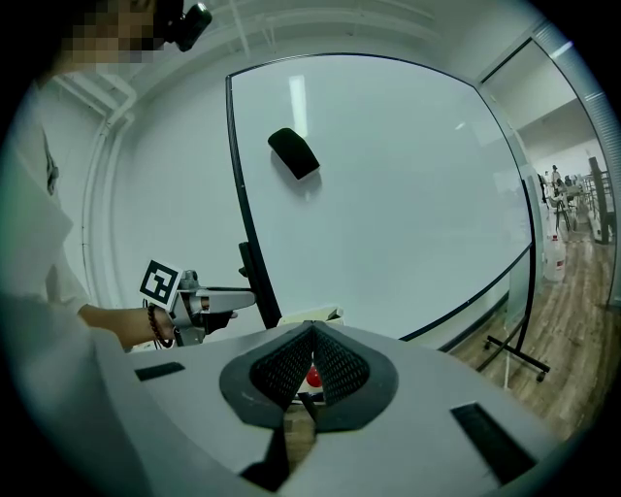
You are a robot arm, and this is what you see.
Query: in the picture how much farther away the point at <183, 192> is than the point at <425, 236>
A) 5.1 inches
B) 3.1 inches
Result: A)
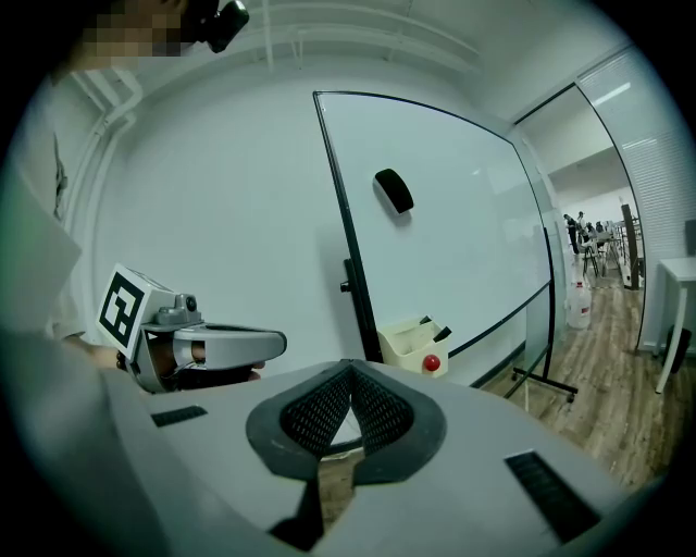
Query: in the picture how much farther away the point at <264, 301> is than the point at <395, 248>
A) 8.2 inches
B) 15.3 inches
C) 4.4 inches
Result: A)
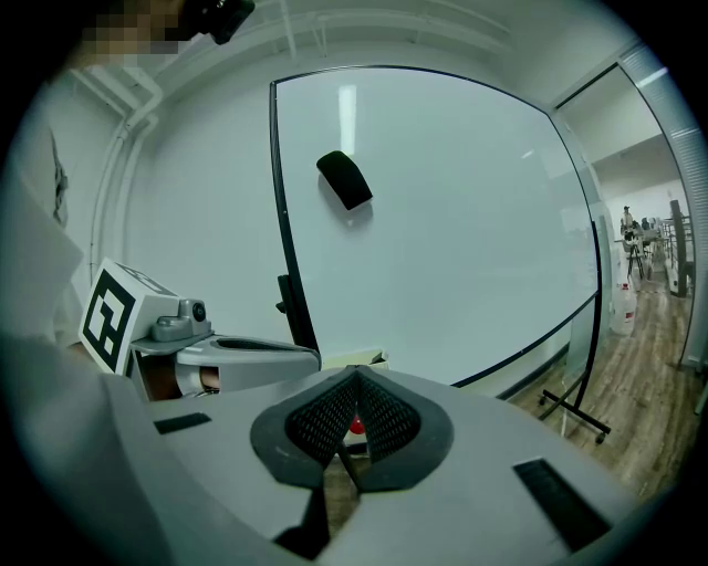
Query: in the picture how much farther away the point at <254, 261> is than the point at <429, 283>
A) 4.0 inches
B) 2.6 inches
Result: A)
